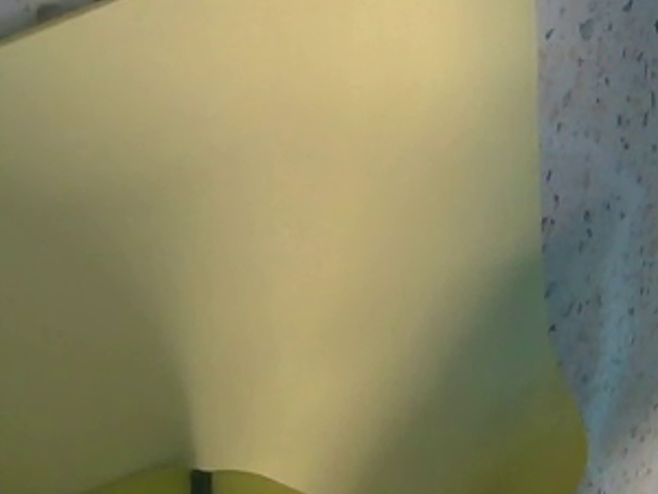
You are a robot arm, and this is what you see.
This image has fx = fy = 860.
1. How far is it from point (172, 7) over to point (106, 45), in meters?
0.008 meters.
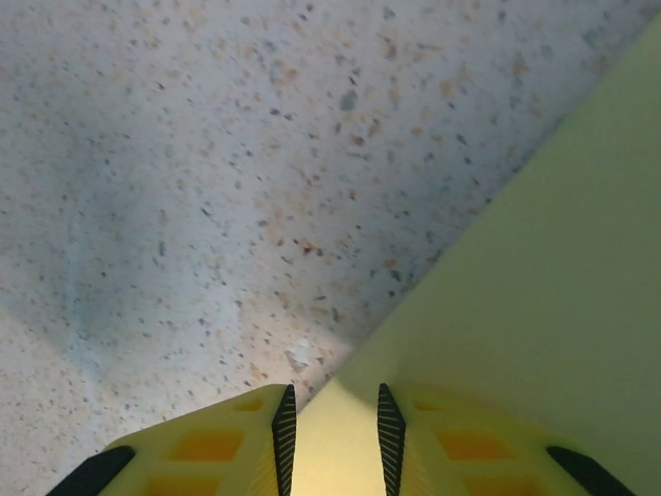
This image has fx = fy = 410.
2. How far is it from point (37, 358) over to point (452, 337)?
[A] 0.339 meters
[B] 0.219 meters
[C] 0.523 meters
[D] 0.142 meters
B
